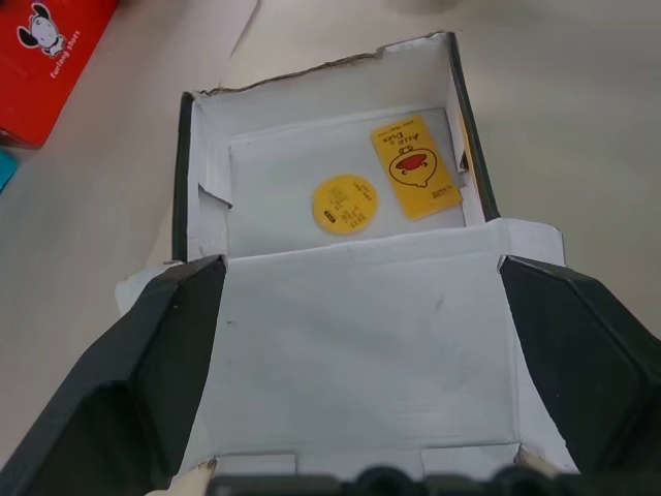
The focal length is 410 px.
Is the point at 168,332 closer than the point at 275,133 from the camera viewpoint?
Yes

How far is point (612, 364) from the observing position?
6.4 centimetres

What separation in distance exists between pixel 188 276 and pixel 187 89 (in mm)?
299

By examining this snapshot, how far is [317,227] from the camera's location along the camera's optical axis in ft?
0.873

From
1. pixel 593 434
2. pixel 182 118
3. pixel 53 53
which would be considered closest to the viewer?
pixel 593 434

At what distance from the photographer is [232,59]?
1.081 feet

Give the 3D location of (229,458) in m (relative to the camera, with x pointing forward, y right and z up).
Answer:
(0.226, -0.056, -0.117)

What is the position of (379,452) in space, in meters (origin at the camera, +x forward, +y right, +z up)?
(0.213, 0.027, -0.107)

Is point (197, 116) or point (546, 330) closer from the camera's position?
point (546, 330)

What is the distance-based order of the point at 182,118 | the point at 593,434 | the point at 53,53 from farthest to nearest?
the point at 53,53
the point at 182,118
the point at 593,434

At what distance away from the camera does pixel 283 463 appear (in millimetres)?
219

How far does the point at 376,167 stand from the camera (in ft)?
0.895

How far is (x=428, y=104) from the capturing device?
0.895ft

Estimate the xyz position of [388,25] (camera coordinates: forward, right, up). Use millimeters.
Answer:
(303, 45, 170)

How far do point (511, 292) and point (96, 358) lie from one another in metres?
0.086

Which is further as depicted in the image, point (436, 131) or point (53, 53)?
point (53, 53)

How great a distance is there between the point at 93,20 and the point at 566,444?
1.513 ft

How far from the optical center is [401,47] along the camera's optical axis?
9.03 inches

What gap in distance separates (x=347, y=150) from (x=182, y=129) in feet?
0.355

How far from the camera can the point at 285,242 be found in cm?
26.7

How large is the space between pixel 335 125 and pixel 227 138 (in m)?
0.081

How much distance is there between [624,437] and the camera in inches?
2.49
